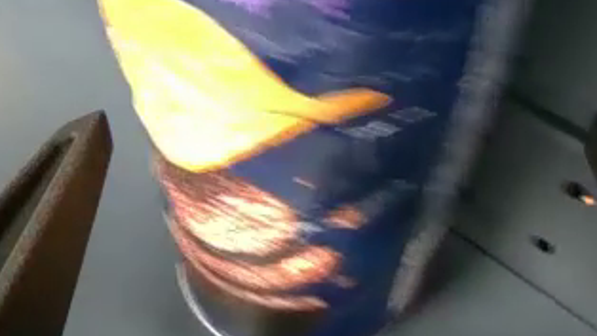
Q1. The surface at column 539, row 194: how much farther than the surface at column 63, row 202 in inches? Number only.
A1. 1.9

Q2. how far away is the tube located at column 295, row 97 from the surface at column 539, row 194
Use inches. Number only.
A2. 3.4

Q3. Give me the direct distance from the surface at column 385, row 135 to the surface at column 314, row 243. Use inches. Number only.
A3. 1.2

